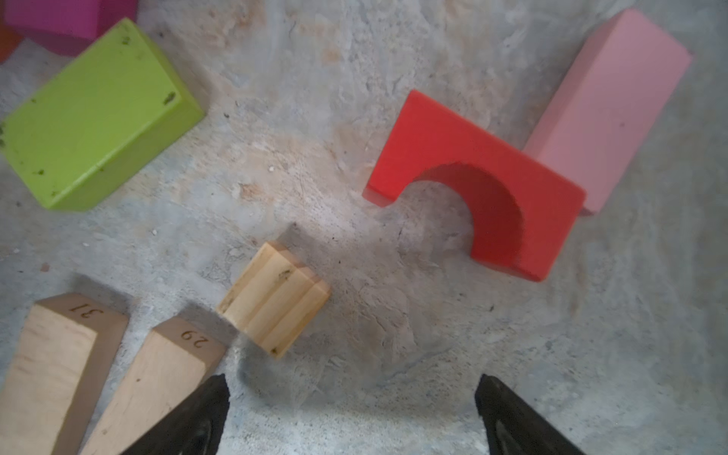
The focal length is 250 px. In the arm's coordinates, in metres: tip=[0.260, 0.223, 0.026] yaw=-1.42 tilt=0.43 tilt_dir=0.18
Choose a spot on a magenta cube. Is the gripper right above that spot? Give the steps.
Magenta cube: pixel (64, 24)
Where the gripper would land: (348, 370)
Gap right in the image ≈ -0.091 m
Gap up in the image ≈ 0.118 m
Image right, in the arm's axes = (cos(yaw), sin(yaw)) = (cos(-1.42), sin(-1.42)) = (0.150, -0.989)
Image up, in the arm's axes = (-sin(yaw), cos(yaw)) = (0.989, 0.150)
Move = gap right · image right + gap up · image up = -0.091 · (0.150, -0.989) + 0.118 · (0.989, 0.150) = (0.103, 0.108) m
New position = tip + move = (0.260, 0.223) + (0.103, 0.108) = (0.363, 0.331) m
Length of the move = √(0.103² + 0.108²) = 0.149 m
Lined up (within 0.02 m)? 0.149 ≥ 0.02, so no
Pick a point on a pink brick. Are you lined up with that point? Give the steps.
Pink brick: pixel (630, 65)
Where the gripper would land: (348, 370)
Gap right in the image ≈ 0.095 m
Gap up in the image ≈ 0.109 m
Image right, in the arm's axes = (cos(yaw), sin(yaw)) = (cos(-1.42), sin(-1.42)) = (0.150, -0.989)
Image up, in the arm's axes = (-sin(yaw), cos(yaw)) = (0.989, 0.150)
Move = gap right · image right + gap up · image up = 0.095 · (0.150, -0.989) + 0.109 · (0.989, 0.150) = (0.122, -0.078) m
New position = tip + move = (0.260, 0.223) + (0.122, -0.078) = (0.382, 0.145) m
Length of the move = √(0.122² + (-0.078)²) = 0.145 m
Lined up (within 0.02 m)? 0.145 ≥ 0.02, so no
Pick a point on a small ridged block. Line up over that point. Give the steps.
Small ridged block: pixel (279, 294)
Where the gripper would land: (348, 370)
Gap right in the image ≈ -0.025 m
Gap up in the image ≈ 0.034 m
Image right, in the arm's axes = (cos(yaw), sin(yaw)) = (cos(-1.42), sin(-1.42)) = (0.150, -0.989)
Image up, in the arm's axes = (-sin(yaw), cos(yaw)) = (0.989, 0.150)
Move = gap right · image right + gap up · image up = -0.025 · (0.150, -0.989) + 0.034 · (0.989, 0.150) = (0.030, 0.030) m
New position = tip + move = (0.260, 0.223) + (0.030, 0.030) = (0.290, 0.253) m
Length of the move = √(0.030² + 0.030²) = 0.042 m
Already lined up (within 0.02 m)? 0.042 ≥ 0.02, so no
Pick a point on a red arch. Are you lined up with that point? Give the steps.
Red arch: pixel (524, 203)
Where the gripper would land: (348, 370)
Gap right in the image ≈ 0.052 m
Gap up in the image ≈ 0.063 m
Image right, in the arm's axes = (cos(yaw), sin(yaw)) = (cos(-1.42), sin(-1.42)) = (0.150, -0.989)
Image up, in the arm's axes = (-sin(yaw), cos(yaw)) = (0.989, 0.150)
Move = gap right · image right + gap up · image up = 0.052 · (0.150, -0.989) + 0.063 · (0.989, 0.150) = (0.070, -0.042) m
New position = tip + move = (0.260, 0.223) + (0.070, -0.042) = (0.330, 0.181) m
Length of the move = √(0.070² + (-0.042)²) = 0.082 m
Lined up (within 0.02 m)? 0.082 ≥ 0.02, so no
